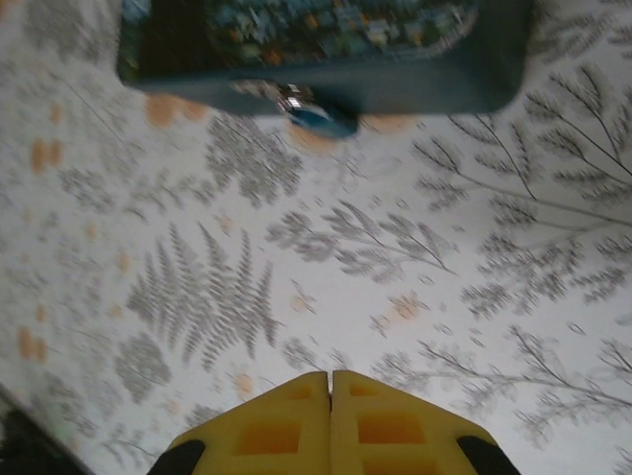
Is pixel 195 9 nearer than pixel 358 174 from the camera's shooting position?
Yes

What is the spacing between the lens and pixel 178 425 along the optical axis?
291 millimetres

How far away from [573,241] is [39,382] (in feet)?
1.627

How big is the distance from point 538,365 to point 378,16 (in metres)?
0.141

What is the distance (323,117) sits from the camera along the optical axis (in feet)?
0.607

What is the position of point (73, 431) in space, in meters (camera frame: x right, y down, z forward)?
(-0.226, 0.181, 0.381)

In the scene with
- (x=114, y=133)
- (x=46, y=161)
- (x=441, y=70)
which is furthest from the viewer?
(x=46, y=161)

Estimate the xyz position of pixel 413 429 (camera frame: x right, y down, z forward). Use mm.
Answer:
(17, 33, 70)

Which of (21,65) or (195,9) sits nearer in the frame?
(195,9)

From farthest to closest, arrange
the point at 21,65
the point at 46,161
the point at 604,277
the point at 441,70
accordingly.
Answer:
the point at 21,65, the point at 46,161, the point at 604,277, the point at 441,70

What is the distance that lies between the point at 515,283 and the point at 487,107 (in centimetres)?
7.2

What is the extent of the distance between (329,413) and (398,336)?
129 millimetres

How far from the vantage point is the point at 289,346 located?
0.231 metres

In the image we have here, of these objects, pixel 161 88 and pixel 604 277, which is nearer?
pixel 604 277

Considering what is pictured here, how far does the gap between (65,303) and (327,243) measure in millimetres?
308

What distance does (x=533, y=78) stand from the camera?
0.159 m

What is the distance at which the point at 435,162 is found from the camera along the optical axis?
0.182 m

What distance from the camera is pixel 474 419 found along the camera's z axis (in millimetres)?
173

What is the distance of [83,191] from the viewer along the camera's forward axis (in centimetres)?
37.0

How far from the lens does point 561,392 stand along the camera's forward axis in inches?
6.04

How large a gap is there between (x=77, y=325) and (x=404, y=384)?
32.0 cm

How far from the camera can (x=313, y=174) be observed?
0.221 meters

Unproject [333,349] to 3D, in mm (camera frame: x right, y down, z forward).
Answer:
(9, 59, 214)
